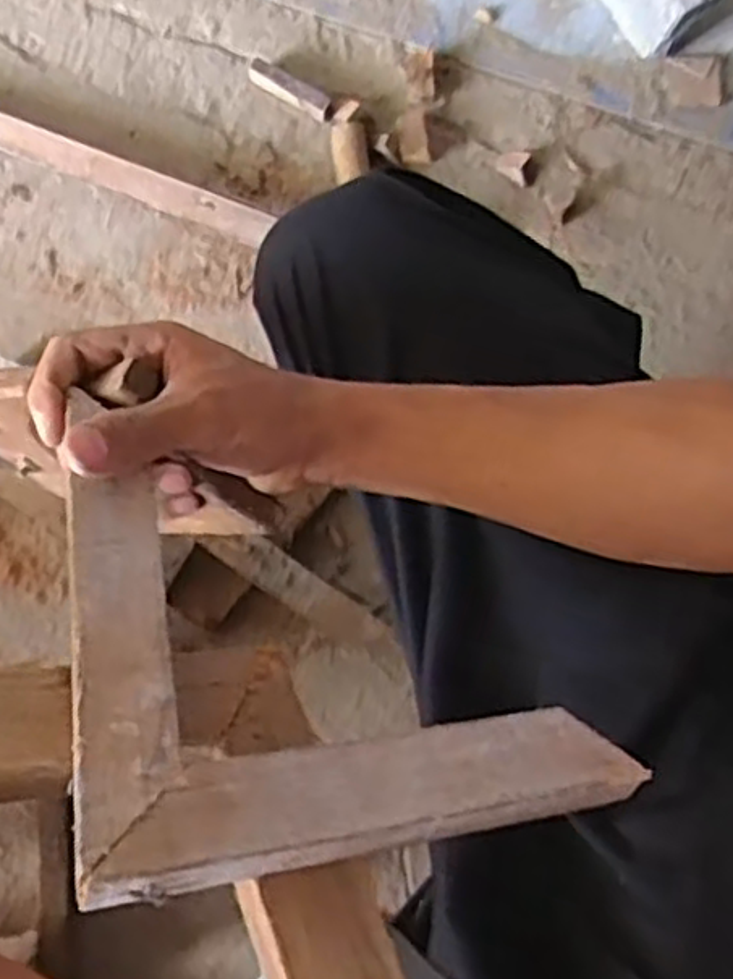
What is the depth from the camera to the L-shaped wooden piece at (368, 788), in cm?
32.7
